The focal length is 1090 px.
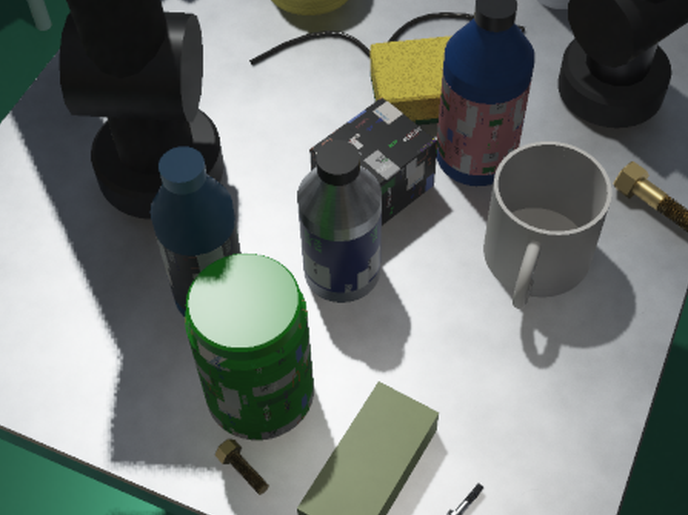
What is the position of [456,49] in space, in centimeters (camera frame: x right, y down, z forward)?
(8.4, -15.5, 80.7)

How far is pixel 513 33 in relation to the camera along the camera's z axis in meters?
0.791

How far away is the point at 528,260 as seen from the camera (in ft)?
2.531

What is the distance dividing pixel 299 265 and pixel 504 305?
16.4cm

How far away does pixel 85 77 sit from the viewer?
2.541 ft

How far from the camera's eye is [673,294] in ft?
2.758

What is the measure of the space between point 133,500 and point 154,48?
88.1cm

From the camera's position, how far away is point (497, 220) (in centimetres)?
80.0

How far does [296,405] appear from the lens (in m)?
0.754

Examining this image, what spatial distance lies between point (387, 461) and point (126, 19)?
345mm

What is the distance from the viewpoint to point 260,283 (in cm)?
69.4

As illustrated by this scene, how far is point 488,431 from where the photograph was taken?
781 mm

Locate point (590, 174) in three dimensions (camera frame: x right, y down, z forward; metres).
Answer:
(0.186, -0.063, 0.817)

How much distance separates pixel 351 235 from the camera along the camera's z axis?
2.518ft

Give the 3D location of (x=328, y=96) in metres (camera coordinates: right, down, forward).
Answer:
(-0.014, -0.143, 0.959)
